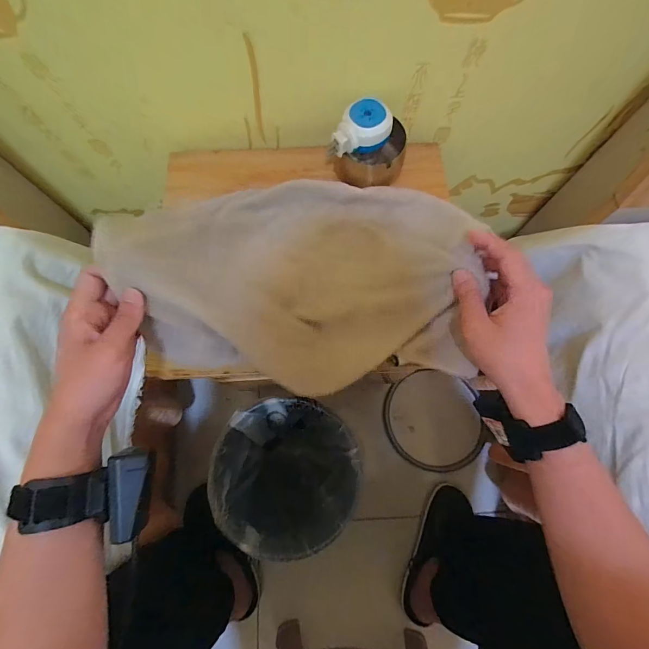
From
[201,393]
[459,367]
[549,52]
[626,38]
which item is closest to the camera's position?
[459,367]

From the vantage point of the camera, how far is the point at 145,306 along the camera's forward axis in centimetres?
31.0

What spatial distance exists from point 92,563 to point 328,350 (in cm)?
27.6

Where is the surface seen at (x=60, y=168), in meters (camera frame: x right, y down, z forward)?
(-0.436, -0.258, 0.563)

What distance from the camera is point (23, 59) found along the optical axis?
0.404m

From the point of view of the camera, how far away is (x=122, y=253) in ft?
0.953

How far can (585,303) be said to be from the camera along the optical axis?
48.3cm

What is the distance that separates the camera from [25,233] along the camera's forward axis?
48.1 cm

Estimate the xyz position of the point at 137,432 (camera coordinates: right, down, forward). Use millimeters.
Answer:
(-340, 196, 619)

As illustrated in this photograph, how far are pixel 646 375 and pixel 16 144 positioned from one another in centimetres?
92.5

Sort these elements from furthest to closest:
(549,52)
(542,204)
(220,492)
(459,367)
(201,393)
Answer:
(201,393), (542,204), (220,492), (549,52), (459,367)

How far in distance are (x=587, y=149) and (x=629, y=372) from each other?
0.354 metres

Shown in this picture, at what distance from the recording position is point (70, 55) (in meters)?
0.394

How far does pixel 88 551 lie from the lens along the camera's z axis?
267 millimetres

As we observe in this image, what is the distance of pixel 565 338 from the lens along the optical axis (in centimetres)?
51.7

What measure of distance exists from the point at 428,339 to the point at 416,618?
24.74 inches

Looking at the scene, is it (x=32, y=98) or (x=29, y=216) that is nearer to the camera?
(x=32, y=98)

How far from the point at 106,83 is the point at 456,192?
0.561 metres

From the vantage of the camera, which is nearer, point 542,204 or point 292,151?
point 292,151

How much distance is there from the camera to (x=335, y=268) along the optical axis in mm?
436

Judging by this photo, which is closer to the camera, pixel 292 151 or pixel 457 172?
pixel 292 151

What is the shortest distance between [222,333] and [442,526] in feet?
2.206

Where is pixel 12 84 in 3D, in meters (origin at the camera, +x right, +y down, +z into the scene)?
(-0.397, -0.306, 0.435)
